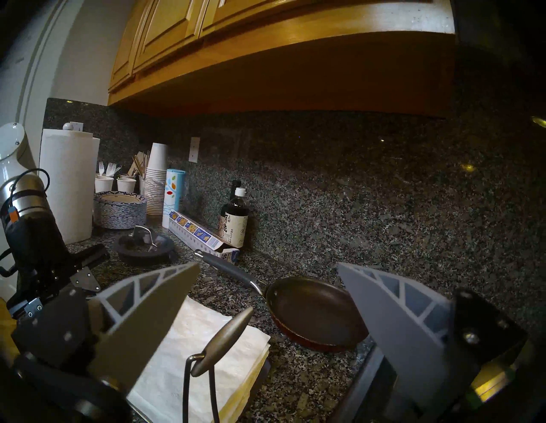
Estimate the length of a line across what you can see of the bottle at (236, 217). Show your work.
Physical span ≈ 6.6 cm
Edge pixels: (225, 215), (247, 219)
Span in pixels = √((247 - 225)² + (219 - 215)²) = 22 px
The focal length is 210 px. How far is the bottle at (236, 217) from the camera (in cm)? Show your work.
Depth = focal length · physical span / span in pixels = 210 · 6.6 / 22 = 63.0 cm
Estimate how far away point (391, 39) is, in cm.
19.8
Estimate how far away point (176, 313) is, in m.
0.085
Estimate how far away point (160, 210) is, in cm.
82.9
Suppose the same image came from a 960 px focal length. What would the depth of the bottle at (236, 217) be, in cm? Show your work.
Depth = focal length · physical span / span in pixels = 960 · 6.6 / 22 = 288.0 cm
